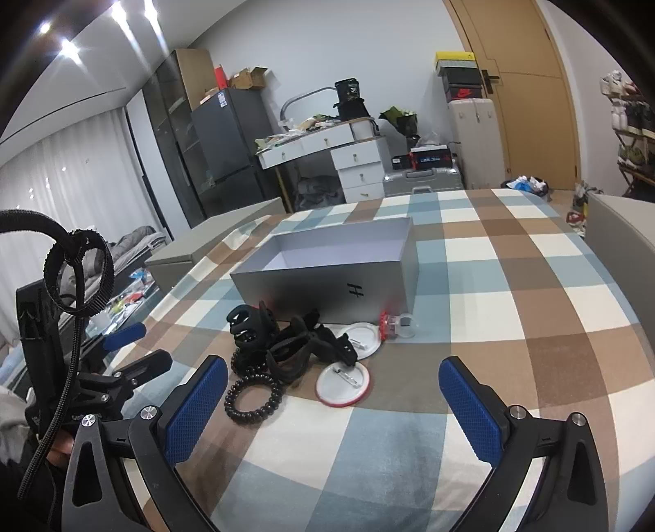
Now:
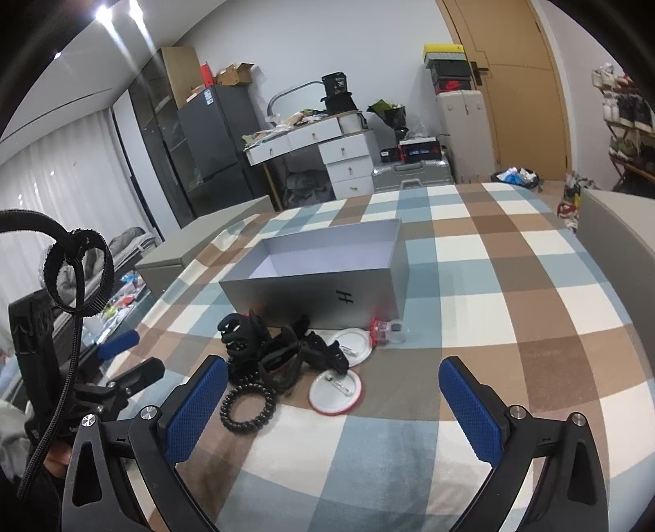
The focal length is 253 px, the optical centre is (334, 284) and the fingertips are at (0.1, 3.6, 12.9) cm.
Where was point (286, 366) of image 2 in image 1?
[294, 358]
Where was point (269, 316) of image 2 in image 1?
[279, 309]
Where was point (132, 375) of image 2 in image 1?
[139, 366]
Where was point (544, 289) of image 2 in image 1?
[552, 288]
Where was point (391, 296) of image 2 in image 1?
[402, 290]
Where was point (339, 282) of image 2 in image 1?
[351, 275]
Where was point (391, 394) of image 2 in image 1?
[399, 387]
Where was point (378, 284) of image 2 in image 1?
[388, 278]
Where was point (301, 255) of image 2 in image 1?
[313, 251]
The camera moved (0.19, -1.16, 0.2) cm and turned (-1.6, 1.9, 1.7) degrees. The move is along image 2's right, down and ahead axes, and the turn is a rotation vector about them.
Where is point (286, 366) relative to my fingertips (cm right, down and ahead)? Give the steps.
Match in image 1: (294, 358)
Lens distortion: too large to triangulate
Depth ~ 19.3 cm
Right of the camera ~ -3.9 cm
Down from the camera ~ 6.6 cm
Offset = (right, down, depth) - fingertips = (-3.9, 6.6, 19.3) - (0.1, 3.6, 12.9) = (-4.0, 3.0, 6.4) cm
Would closing now pinch that exact spot? no
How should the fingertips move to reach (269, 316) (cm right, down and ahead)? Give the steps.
Match in image 1: (279, 309)
Lens distortion: too large to triangulate
Depth ~ 25.0 cm
Right of the camera ~ -6.6 cm
Down from the camera ~ 3.3 cm
Offset = (right, down, depth) - fingertips = (-6.6, 3.3, 25.0) - (0.1, 3.6, 12.9) = (-6.7, -0.3, 12.1) cm
Would closing now pinch that exact spot? no
